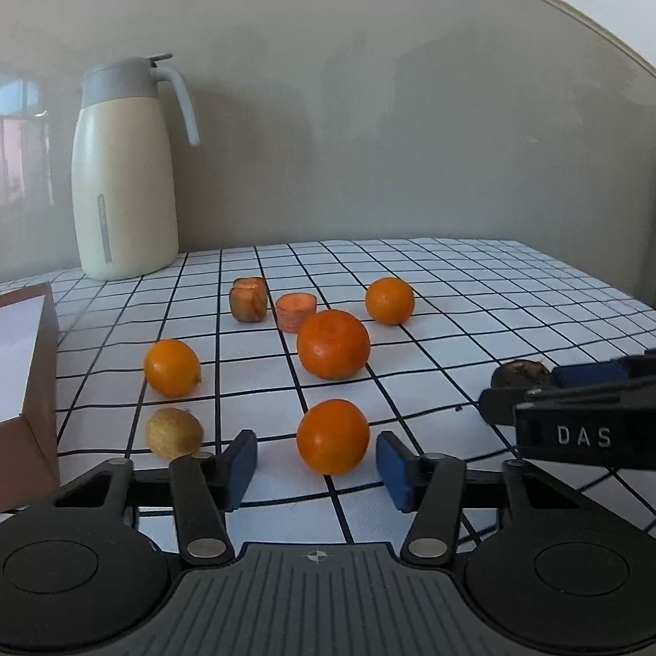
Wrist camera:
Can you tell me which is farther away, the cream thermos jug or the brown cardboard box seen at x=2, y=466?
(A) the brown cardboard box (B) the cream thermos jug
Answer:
B
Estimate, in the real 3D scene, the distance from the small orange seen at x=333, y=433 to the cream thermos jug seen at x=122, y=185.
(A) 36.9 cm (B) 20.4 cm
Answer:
A
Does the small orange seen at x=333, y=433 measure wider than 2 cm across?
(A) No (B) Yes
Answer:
B
